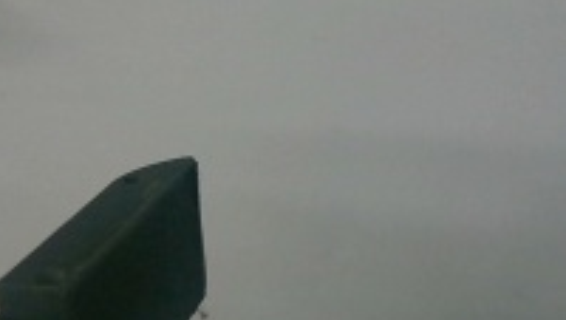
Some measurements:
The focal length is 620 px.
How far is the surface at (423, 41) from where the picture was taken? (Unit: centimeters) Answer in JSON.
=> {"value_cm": 17.9}
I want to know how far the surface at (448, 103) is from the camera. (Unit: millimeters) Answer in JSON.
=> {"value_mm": 165}
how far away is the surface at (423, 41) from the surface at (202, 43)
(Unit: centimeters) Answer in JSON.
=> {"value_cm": 7.1}
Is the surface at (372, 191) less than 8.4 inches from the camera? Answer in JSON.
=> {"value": true}
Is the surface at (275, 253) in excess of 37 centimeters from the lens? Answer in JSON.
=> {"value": false}
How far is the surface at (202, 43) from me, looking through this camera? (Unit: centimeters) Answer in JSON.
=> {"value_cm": 20.4}
